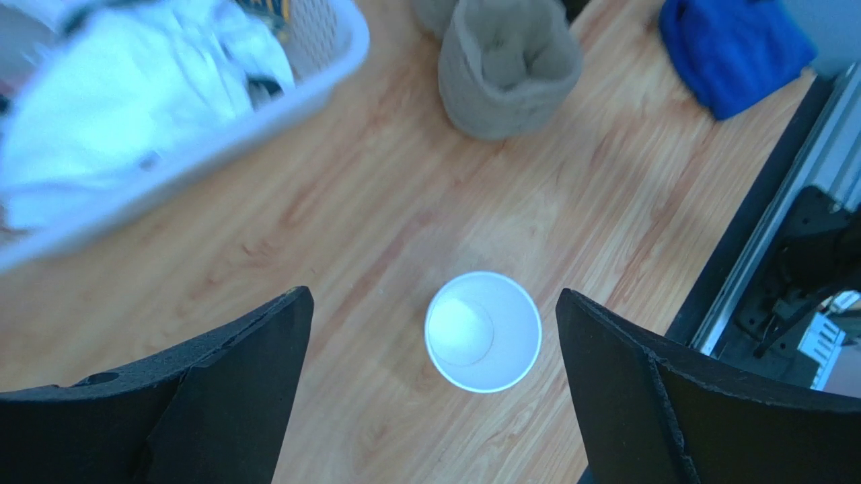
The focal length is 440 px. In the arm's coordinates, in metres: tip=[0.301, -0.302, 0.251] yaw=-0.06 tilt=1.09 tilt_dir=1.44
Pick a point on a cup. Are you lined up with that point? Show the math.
Cup: pixel (482, 320)
Going straight down, the gripper lands at: (395, 324)
Gap right in the picture ≈ 0.081 m
Gap up in the picture ≈ 0.005 m
Picture right, in the arm's axes = (cos(yaw), sin(yaw)) = (cos(-0.06), sin(-0.06)) = (0.998, -0.060)
Picture up, in the arm's axes = (-sin(yaw), cos(yaw)) = (0.060, 0.998)
Move = gap right · picture right + gap up · picture up = 0.081 · (0.998, -0.060) + 0.005 · (0.060, 0.998) = (0.081, 0.000) m
New position = tip + move = (0.301, -0.302) + (0.081, 0.000) = (0.382, -0.302) m
Length of the move = √(0.081² + 0.000²) = 0.081 m
Lined up (within 0.02 m)? 0.081 ≥ 0.02, so no
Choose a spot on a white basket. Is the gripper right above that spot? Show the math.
White basket: pixel (327, 44)
Going straight down, the gripper lands at: (395, 324)
Gap right in the picture ≈ -0.072 m
Gap up in the picture ≈ 0.240 m
Picture right, in the arm's axes = (cos(yaw), sin(yaw)) = (cos(-0.06), sin(-0.06)) = (0.998, -0.060)
Picture up, in the arm's axes = (-sin(yaw), cos(yaw)) = (0.060, 0.998)
Move = gap right · picture right + gap up · picture up = -0.072 · (0.998, -0.060) + 0.240 · (0.060, 0.998) = (-0.057, 0.244) m
New position = tip + move = (0.301, -0.302) + (-0.057, 0.244) = (0.244, -0.058) m
Length of the move = √((-0.057)² + 0.244²) = 0.251 m
Lined up (within 0.02 m)? 0.251 ≥ 0.02, so no
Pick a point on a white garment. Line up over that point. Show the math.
White garment: pixel (138, 88)
Going straight down, the gripper lands at: (395, 324)
Gap right in the picture ≈ -0.207 m
Gap up in the picture ≈ 0.173 m
Picture right, in the arm's axes = (cos(yaw), sin(yaw)) = (cos(-0.06), sin(-0.06)) = (0.998, -0.060)
Picture up, in the arm's axes = (-sin(yaw), cos(yaw)) = (0.060, 0.998)
Move = gap right · picture right + gap up · picture up = -0.207 · (0.998, -0.060) + 0.173 · (0.060, 0.998) = (-0.196, 0.185) m
New position = tip + move = (0.301, -0.302) + (-0.196, 0.185) = (0.105, -0.117) m
Length of the move = √((-0.196)² + 0.185²) = 0.270 m
Lined up to begin with (within 0.02 m)? 0.270 ≥ 0.02, so no
